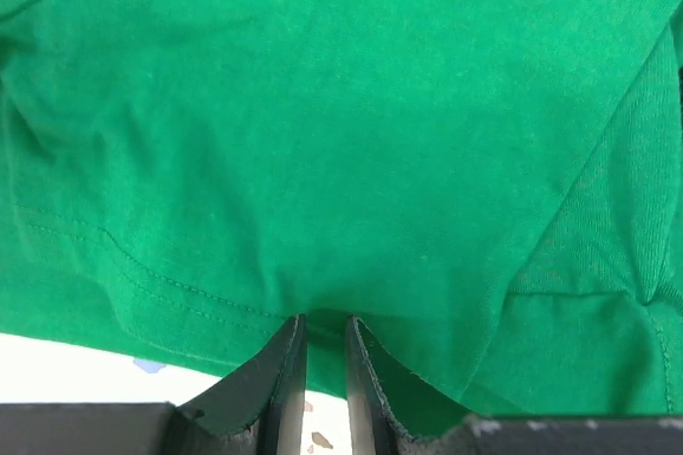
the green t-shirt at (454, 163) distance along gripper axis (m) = 0.023
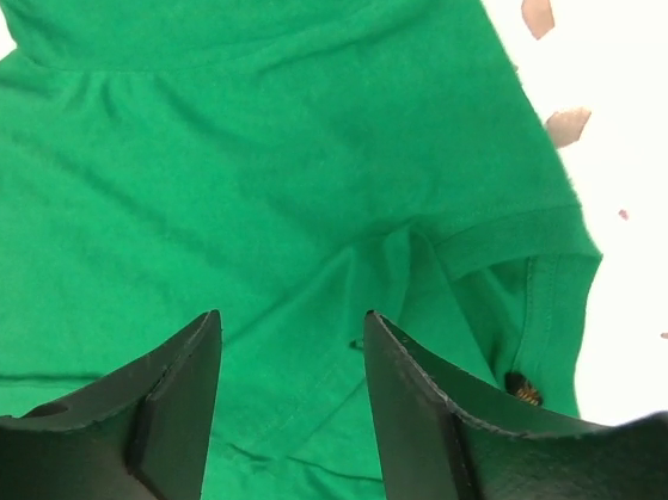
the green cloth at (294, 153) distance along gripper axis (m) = 0.095
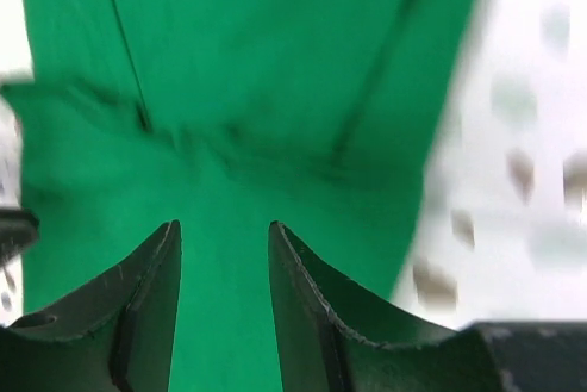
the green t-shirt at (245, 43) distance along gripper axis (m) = 0.081
